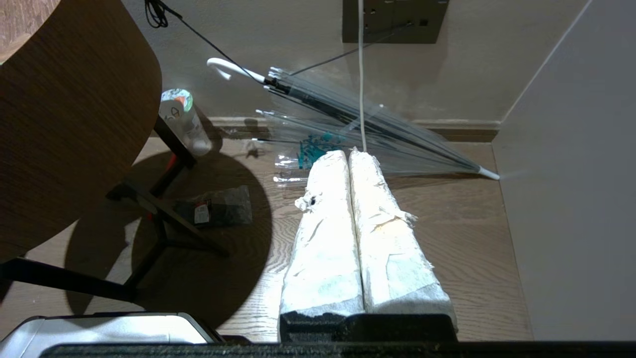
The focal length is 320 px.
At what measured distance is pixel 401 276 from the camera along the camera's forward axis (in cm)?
7.3

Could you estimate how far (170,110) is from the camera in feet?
2.474

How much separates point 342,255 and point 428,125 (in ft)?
2.693

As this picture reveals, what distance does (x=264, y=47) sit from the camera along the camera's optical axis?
633 millimetres

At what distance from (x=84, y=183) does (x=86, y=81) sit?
0.102 metres

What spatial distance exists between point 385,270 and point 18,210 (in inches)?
13.97

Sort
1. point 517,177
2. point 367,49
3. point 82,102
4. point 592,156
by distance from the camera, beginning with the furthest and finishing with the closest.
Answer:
point 517,177
point 367,49
point 592,156
point 82,102

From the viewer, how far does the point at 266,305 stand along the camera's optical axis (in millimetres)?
705

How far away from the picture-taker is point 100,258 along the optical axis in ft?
2.579

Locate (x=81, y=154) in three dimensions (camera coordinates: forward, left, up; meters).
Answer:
(0.303, 0.232, 0.025)

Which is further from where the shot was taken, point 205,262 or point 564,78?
point 205,262

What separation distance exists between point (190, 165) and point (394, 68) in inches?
22.90

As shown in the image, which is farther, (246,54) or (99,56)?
(246,54)

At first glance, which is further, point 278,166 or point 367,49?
point 278,166

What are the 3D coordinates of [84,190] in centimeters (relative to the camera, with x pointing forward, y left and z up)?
(32.3, 24.4, -0.9)

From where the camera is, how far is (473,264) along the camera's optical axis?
735 millimetres

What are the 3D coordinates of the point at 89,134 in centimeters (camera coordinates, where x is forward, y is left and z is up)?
(30.3, 22.4, 4.6)

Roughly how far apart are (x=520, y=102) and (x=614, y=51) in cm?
25.6

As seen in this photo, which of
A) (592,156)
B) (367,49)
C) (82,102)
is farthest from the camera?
(367,49)

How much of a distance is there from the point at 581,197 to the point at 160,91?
0.667 metres

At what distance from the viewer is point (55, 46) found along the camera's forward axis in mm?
253

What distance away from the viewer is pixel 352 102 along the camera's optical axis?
0.666 meters

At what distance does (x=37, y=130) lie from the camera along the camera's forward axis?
0.259 metres
